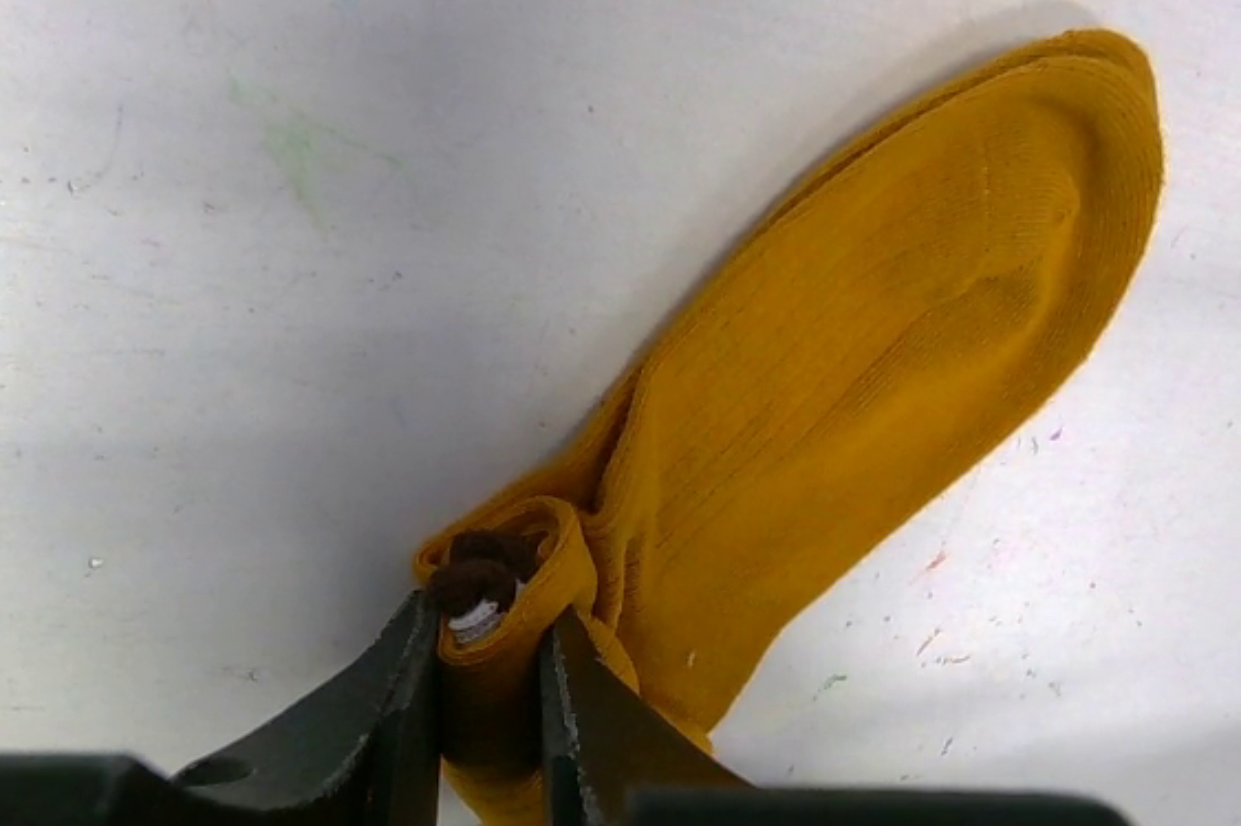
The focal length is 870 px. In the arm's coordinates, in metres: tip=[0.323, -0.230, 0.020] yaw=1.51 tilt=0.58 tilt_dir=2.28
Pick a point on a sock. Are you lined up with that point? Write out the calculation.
Sock: pixel (889, 375)
Spot straight below the gripper: (473, 580)
Gap right in the image ≈ 0.083 m
Gap up in the image ≈ 0.032 m
Image right, in the arm's axes = (cos(yaw), sin(yaw)) = (cos(1.51), sin(1.51)) = (0.061, 0.998)
Image up, in the arm's axes = (-sin(yaw), cos(yaw)) = (-0.998, 0.061)
Move = gap right · image right + gap up · image up = 0.083 · (0.061, 0.998) + 0.032 · (-0.998, 0.061) = (-0.027, 0.085) m
New position = tip + move = (0.323, -0.230) + (-0.027, 0.085) = (0.296, -0.145) m
Distance to move = √((-0.027)² + 0.085²) = 0.089 m
Lined up (within 0.02 m)? 0.089 ≥ 0.02, so no
